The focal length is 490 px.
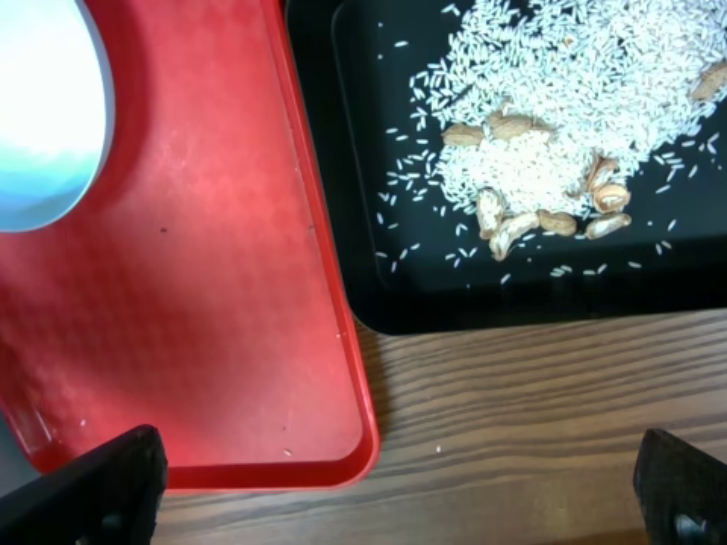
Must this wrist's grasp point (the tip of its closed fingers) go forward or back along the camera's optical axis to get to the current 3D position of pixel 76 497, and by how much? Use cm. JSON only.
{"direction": "back", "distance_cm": 2.2}

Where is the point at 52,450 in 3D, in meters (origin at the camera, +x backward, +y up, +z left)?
(-0.423, -0.147, 0.256)

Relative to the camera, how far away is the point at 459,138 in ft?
0.86

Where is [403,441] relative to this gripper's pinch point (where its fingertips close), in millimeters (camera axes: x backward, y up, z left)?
(-248, -83, -22)

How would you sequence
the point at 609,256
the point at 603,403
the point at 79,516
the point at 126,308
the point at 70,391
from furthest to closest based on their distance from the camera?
1. the point at 70,391
2. the point at 126,308
3. the point at 603,403
4. the point at 609,256
5. the point at 79,516

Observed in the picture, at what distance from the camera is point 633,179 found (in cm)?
24.8

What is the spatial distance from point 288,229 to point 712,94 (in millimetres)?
238

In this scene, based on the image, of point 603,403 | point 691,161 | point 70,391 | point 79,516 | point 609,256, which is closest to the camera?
point 79,516

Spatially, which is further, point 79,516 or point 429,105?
point 429,105

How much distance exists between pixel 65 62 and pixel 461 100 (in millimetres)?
231

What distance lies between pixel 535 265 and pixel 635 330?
0.07 m

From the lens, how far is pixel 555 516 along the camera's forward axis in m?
0.33

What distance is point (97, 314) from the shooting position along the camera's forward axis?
36.5 centimetres

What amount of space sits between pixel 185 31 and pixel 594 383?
12.45 inches

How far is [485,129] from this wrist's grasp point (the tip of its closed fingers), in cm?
20.5

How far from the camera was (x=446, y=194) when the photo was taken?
0.901ft

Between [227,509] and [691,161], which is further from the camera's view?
[227,509]

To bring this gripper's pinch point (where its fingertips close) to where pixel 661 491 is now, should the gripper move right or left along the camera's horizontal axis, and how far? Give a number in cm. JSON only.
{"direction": "right", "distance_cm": 4.5}

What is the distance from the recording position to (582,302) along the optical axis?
0.27 m

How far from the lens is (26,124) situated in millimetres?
321

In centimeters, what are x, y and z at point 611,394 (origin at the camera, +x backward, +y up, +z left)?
(-29.4, -7.6, -15.4)

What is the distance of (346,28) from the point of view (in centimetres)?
25.8

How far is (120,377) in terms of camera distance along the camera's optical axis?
0.38 meters

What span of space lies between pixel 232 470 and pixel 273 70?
291 millimetres

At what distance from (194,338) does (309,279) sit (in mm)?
101

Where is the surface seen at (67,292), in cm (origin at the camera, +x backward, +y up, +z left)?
(-36.4, -1.5, 21.0)

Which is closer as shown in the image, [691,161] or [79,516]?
[79,516]
